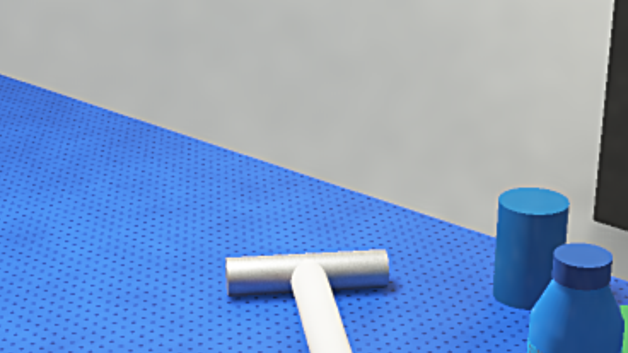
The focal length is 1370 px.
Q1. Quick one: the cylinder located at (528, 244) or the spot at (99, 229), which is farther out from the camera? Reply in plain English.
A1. That's the spot at (99, 229).

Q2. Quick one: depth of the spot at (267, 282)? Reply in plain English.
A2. The spot at (267, 282) sits about 36.3 inches away.

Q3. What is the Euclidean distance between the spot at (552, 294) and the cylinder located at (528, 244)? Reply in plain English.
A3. About 7.4 inches.

